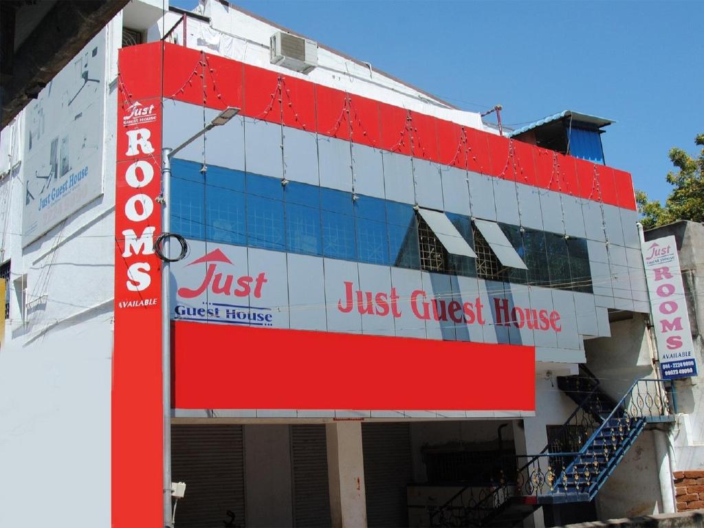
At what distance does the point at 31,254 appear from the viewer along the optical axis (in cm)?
1944

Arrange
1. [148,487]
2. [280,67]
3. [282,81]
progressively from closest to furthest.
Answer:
1. [148,487]
2. [282,81]
3. [280,67]

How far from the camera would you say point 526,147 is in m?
23.3

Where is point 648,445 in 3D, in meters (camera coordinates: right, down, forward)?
(9.28, 5.67, 24.73)

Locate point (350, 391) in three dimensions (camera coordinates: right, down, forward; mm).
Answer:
(-22, 2751, 17047)

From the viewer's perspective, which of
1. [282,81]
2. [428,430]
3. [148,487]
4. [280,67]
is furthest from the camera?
[428,430]

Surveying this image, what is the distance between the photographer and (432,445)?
25812 millimetres

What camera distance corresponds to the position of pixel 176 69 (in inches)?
652

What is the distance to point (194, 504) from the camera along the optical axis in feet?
67.8

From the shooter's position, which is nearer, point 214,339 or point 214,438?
point 214,339

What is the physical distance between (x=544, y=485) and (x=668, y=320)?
6.58 meters

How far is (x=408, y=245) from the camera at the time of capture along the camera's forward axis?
19562mm

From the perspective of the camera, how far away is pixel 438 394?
18.6 metres

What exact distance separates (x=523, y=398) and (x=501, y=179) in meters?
6.14

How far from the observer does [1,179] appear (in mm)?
21922

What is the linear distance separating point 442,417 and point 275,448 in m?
6.07

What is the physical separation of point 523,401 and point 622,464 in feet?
22.8

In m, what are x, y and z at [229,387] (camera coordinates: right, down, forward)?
(-2.36, 2.37, 15.19)

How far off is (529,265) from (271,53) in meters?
9.20

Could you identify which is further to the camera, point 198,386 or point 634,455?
point 634,455

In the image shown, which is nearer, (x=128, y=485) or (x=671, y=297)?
(x=128, y=485)

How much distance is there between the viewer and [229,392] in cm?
1518

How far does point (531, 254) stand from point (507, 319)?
2414mm
